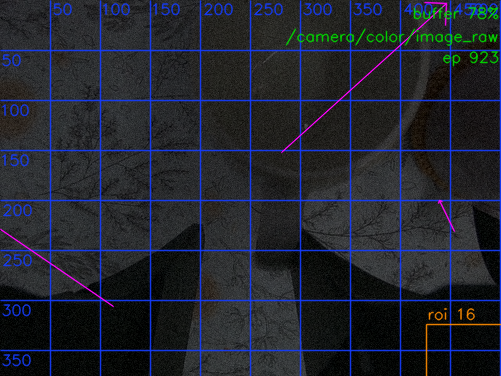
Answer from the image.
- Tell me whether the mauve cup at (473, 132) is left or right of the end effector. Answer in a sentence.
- In this image, the mauve cup at (473, 132) sits on the gripper's right.
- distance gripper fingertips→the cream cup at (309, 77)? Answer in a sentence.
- Right now, the cream cup at (309, 77) is 8.3 cm from the gripper tips.
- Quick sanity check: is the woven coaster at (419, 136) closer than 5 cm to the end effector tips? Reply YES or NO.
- NO
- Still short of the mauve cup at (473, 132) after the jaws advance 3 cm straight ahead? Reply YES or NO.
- NO
